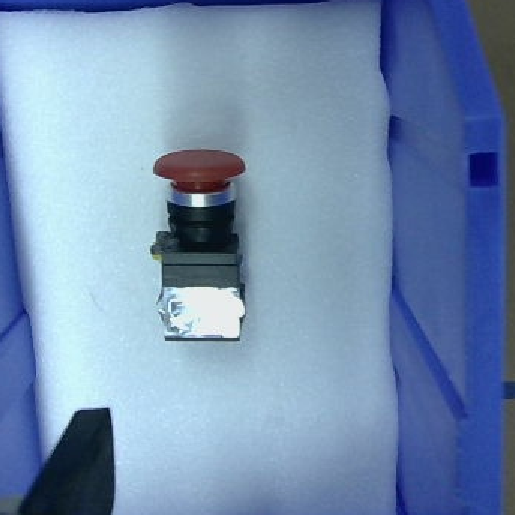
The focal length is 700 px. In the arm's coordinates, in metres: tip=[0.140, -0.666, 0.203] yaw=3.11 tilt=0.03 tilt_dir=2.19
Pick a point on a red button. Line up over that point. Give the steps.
Red button: pixel (198, 170)
Where the gripper would land: (299, 249)
Error right in the picture: about -0.040 m
Error up in the picture: about 0.043 m
Picture right, in the arm's axes = (cos(yaw), sin(yaw)) = (cos(3.11), sin(3.11)) = (-1.000, 0.032)
Picture up, in the arm's axes = (-sin(yaw), cos(yaw)) = (-0.032, -1.000)
Move = error right * picture right + error up * picture up = -0.040 * (-1.000, 0.032) + 0.043 * (-0.032, -1.000) = (0.039, -0.044) m
Goal = tip + move = (0.140, -0.666) + (0.039, -0.044) = (0.179, -0.710) m
Length of the move = sqrt(0.039^2 + (-0.044)^2) = 0.059 m
Lined up before the move (within 0.02 m)? 0.059 >= 0.02, so no
